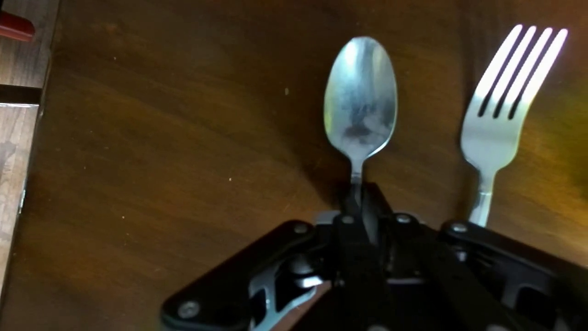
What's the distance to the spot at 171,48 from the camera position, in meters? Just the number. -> 0.164
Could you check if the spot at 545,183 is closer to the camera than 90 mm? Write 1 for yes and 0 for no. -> 0
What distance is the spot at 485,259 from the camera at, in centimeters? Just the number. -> 10.8
